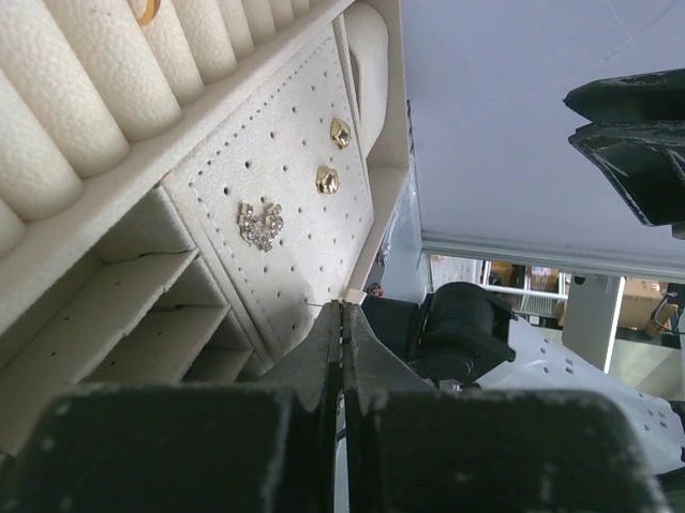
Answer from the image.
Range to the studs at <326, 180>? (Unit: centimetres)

15.8 cm

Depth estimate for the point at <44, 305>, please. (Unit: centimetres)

9.9 cm

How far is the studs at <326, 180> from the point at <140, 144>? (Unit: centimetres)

7.9 cm

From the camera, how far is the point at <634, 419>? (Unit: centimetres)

37.3 cm

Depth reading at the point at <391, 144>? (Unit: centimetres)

24.0 cm

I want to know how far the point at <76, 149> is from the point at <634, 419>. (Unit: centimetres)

46.3 cm

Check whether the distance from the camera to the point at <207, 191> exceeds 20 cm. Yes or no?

no

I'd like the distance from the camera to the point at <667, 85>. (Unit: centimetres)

16.3 cm

